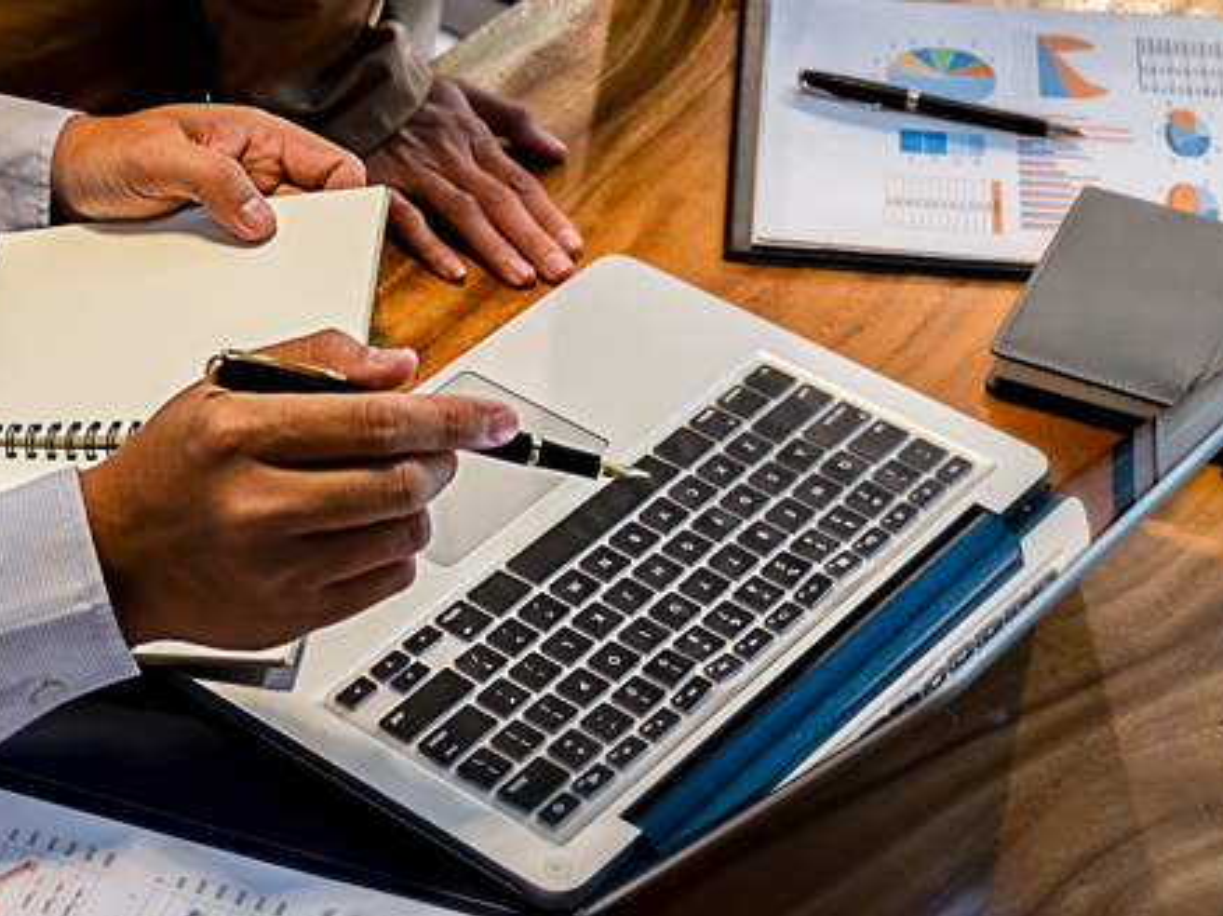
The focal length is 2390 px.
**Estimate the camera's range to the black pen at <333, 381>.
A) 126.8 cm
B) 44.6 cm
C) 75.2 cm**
C) 75.2 cm

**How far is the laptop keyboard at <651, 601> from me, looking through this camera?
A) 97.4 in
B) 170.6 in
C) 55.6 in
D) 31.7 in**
D) 31.7 in

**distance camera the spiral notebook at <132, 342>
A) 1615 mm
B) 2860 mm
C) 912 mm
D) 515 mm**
C) 912 mm

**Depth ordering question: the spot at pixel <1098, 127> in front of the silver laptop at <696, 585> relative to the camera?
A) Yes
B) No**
B) No

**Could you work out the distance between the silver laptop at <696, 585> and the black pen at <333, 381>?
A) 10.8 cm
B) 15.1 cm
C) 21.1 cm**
B) 15.1 cm

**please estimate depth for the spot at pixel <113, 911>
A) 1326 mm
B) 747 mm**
B) 747 mm

